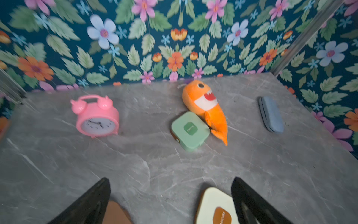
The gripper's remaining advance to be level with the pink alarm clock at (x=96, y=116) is 21.5cm.
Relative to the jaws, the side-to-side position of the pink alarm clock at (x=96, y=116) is 19.4cm to the left.
